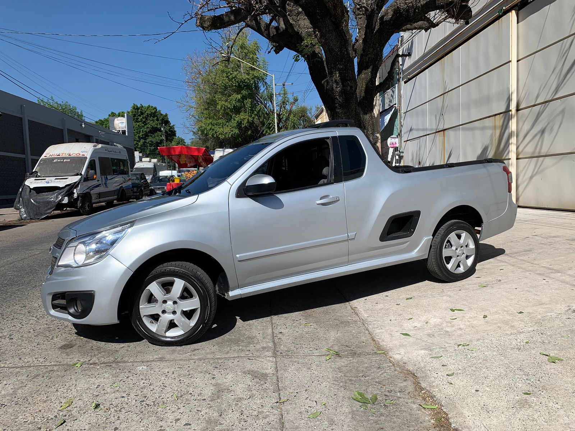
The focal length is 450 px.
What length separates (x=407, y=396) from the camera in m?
2.97

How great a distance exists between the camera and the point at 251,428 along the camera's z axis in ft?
8.75

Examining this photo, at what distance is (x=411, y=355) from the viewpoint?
3570mm

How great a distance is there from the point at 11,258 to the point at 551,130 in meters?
12.4

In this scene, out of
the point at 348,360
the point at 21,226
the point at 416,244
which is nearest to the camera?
the point at 348,360

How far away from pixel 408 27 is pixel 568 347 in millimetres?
9250

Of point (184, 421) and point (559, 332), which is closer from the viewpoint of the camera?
point (184, 421)

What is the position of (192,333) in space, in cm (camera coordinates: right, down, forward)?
(-81, 101, 385)

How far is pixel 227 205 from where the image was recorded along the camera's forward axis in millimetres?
4031

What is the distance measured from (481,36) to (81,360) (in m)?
14.8

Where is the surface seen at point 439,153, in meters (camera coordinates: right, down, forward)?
(6.08, -2.48, 18.03)

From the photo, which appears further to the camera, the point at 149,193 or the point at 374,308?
the point at 149,193

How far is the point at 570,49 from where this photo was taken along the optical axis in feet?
34.5

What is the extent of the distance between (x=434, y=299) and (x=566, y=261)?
2.29 m

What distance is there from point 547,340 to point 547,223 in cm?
648

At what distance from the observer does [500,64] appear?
13.2 metres

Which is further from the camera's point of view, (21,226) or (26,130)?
(26,130)

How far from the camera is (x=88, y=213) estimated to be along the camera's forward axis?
1758 centimetres

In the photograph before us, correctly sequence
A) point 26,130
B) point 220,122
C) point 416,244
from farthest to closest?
1. point 220,122
2. point 26,130
3. point 416,244

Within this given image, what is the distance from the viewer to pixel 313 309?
4.83 meters

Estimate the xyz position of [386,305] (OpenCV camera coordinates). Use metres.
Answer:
(1.05, 0.96, 4.80)

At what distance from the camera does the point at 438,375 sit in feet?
10.5

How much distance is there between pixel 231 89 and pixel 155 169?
427 inches
